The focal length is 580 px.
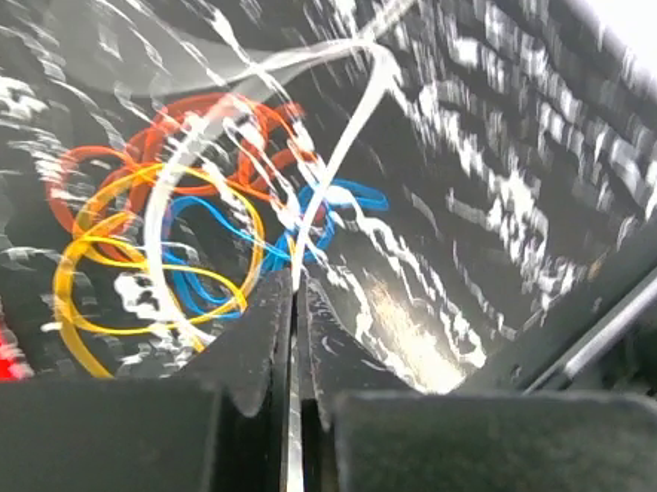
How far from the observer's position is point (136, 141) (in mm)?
440

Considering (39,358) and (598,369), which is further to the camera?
(598,369)

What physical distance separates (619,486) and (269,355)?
66 mm

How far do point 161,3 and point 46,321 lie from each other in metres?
0.286

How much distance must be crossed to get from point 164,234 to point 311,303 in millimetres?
324

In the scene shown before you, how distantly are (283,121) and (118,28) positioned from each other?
15.9 centimetres

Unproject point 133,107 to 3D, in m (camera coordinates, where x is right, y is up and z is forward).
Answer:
(-0.156, 0.110, 0.450)

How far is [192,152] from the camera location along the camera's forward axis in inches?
17.71

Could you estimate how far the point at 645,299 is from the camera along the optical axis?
516 mm

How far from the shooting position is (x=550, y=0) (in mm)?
620

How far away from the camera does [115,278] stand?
402 millimetres

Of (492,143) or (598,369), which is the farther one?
(492,143)

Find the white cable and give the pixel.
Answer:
[351, 122]

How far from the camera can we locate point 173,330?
1.318 feet

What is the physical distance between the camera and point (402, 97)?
1.715 ft

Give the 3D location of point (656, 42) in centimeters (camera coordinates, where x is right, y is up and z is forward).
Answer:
(35.9, 22.3, 63.2)

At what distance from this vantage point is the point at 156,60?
0.469 meters

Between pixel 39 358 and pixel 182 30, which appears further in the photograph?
pixel 182 30
